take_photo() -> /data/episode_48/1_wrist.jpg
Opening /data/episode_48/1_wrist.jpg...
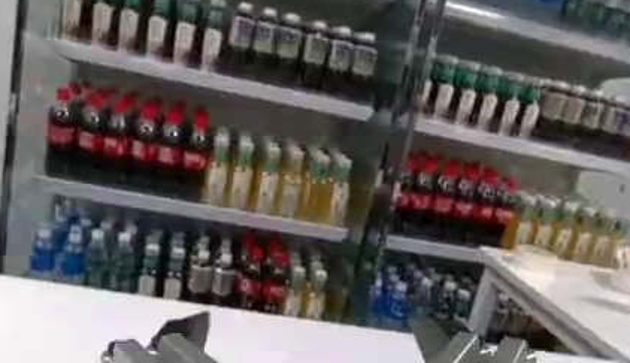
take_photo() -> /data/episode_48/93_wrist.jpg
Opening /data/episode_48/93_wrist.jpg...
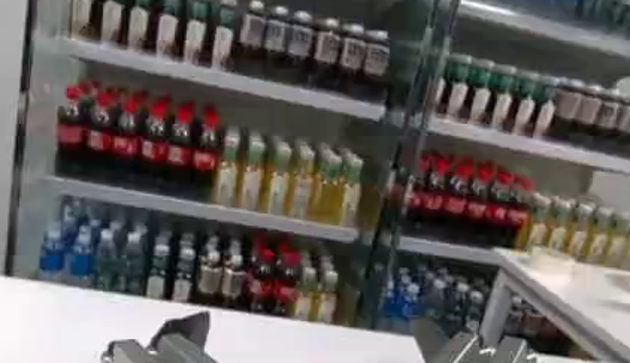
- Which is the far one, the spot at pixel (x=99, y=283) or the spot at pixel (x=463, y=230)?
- the spot at pixel (x=463, y=230)
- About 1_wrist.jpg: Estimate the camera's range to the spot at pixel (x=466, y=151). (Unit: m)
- 1.83 metres
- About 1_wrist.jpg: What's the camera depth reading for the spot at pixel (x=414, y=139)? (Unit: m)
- 1.76 metres
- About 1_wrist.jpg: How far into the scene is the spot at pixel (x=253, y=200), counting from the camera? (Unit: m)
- 1.42 metres
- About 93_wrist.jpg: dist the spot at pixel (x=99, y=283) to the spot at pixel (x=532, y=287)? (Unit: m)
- 1.12 metres
